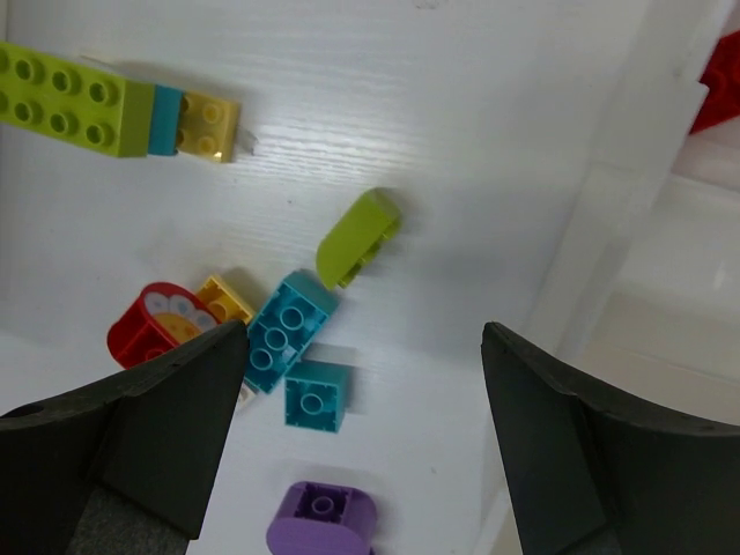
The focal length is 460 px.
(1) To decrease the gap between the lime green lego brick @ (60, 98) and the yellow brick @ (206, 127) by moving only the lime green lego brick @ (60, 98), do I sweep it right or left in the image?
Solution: right
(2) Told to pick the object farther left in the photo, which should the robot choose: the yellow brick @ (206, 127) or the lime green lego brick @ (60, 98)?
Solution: the lime green lego brick
